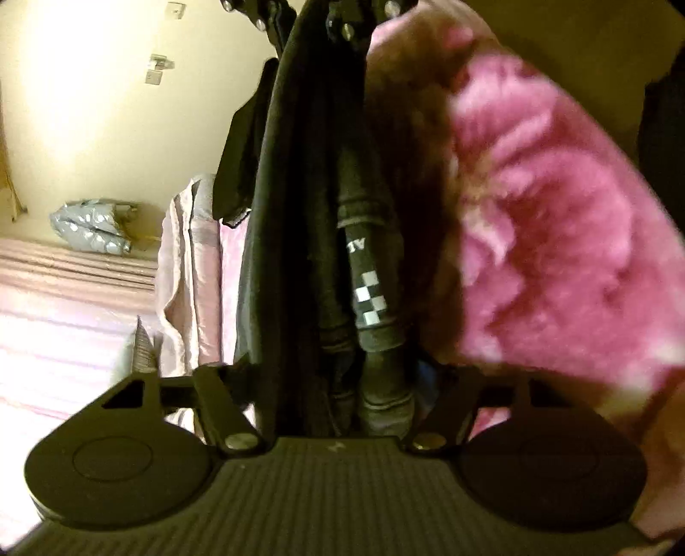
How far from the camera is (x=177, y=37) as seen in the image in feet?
3.655

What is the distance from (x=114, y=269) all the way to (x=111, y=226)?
0.297m

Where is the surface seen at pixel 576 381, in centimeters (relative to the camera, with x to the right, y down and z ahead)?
(8.0, 3.5, 7.9)

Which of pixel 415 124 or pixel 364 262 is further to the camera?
pixel 415 124

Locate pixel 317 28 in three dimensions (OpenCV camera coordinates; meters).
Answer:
(-0.009, -0.119, 0.118)

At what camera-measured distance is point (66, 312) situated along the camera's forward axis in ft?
4.620

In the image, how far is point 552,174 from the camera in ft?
0.330

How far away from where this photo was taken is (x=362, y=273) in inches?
4.48

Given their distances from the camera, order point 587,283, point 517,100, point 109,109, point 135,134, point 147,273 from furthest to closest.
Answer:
point 147,273 → point 135,134 → point 109,109 → point 517,100 → point 587,283

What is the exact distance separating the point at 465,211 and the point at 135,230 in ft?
7.943

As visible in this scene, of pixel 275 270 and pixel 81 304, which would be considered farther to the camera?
pixel 81 304

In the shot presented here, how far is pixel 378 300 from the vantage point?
0.113 metres

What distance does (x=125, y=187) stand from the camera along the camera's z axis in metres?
1.852

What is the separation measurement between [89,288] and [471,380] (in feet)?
7.203

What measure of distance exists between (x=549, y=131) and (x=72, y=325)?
84.56 inches

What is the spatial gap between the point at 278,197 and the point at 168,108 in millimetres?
1929

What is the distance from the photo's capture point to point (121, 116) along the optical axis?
139.0cm

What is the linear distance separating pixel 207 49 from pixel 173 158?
81.5 cm

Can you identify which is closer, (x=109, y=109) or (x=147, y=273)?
(x=109, y=109)

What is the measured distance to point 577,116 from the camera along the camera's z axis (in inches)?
3.54

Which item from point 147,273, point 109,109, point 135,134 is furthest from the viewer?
point 147,273

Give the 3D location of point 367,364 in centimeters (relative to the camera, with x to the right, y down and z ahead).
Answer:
(1.1, 3.3, 11.6)

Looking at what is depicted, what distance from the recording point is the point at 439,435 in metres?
0.062
